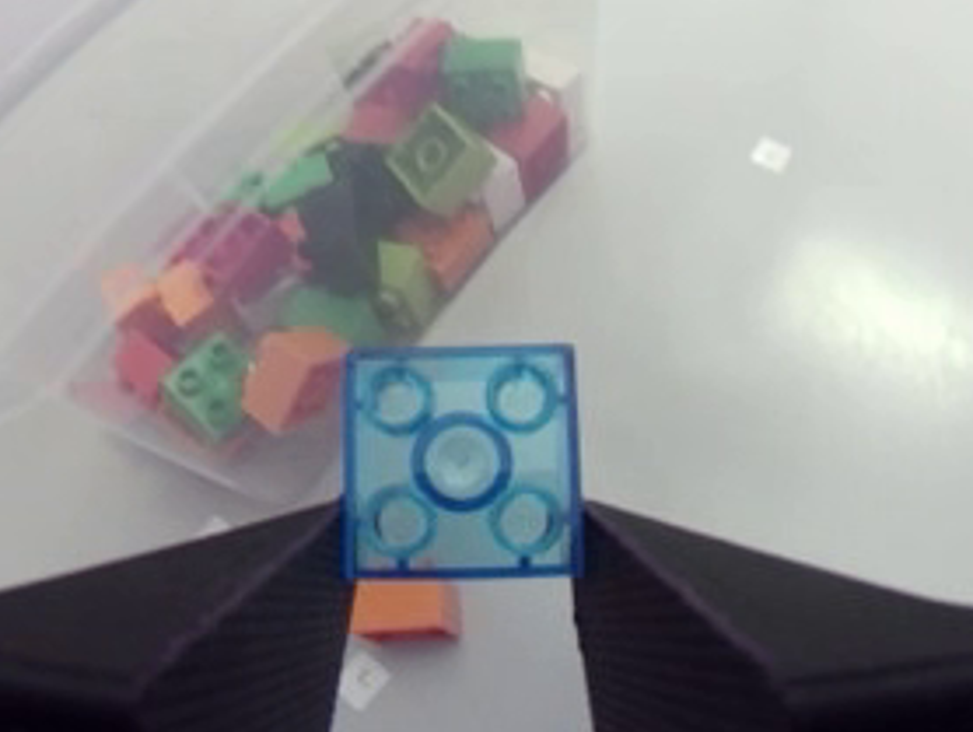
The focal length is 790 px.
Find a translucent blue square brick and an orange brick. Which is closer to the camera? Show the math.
Translucent blue square brick: pixel (460, 408), depth ≈ 10.3 cm
Orange brick: pixel (295, 373), depth ≈ 25.6 cm
Compare the depths: 10.3 < 25.6
Answer: translucent blue square brick
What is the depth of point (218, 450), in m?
0.244
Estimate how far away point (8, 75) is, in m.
0.267
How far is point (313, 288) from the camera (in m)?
0.239
